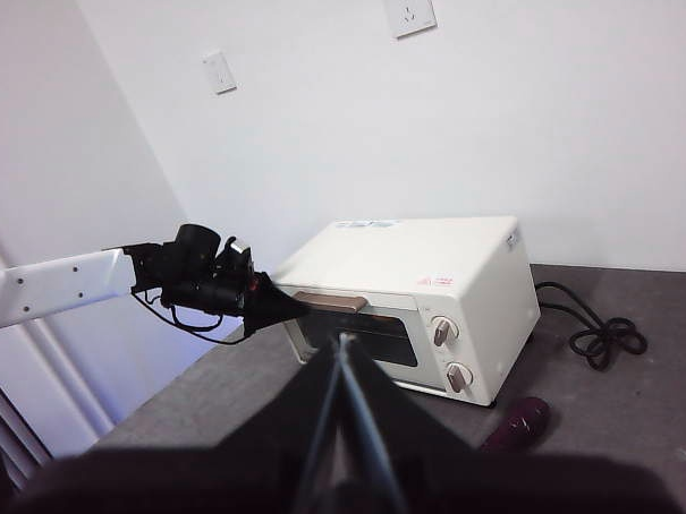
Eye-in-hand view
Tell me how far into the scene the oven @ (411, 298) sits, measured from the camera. ~65.2 cm.
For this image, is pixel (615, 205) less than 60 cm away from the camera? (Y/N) N.
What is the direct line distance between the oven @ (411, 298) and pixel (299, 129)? ~66.9 cm.
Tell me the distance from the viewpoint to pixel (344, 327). ~77.8 cm.
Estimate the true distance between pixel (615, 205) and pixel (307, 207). ~72.1 cm.
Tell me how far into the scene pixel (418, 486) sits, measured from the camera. ~6.1 cm.
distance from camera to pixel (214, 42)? ~121.6 cm.
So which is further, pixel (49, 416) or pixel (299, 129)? Pixel (49, 416).
